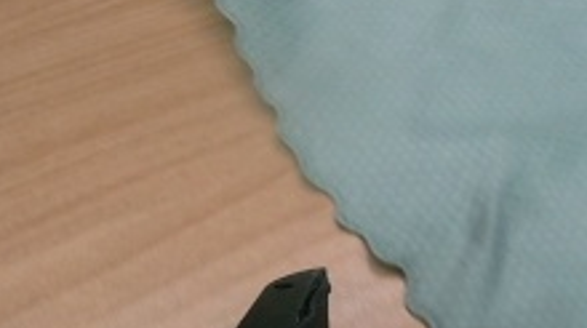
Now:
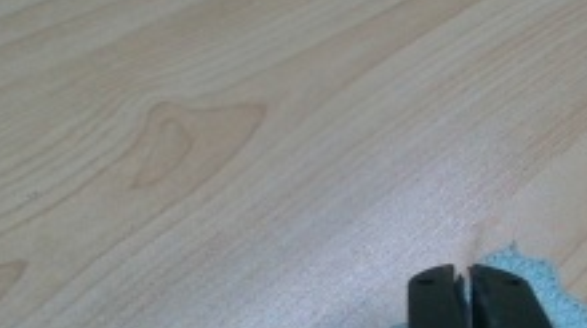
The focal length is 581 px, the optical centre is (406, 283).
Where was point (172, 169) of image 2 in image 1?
out of view
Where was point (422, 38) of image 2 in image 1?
out of view
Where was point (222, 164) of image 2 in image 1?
out of view
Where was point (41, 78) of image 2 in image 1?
out of view
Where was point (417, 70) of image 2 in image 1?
out of view
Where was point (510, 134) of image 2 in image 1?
out of view
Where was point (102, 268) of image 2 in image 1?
out of view
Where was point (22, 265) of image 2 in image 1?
out of view
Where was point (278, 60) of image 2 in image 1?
out of view
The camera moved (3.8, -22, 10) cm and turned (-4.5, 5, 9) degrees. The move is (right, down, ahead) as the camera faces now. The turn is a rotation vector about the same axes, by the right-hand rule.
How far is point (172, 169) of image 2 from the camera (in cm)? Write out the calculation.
Same point in image 1: out of view, so can't triangulate
Depth by eye ≈ 14.0 cm
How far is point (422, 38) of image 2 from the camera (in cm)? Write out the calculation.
Same point in image 1: out of view, so can't triangulate
Depth by eye ≈ 16.7 cm
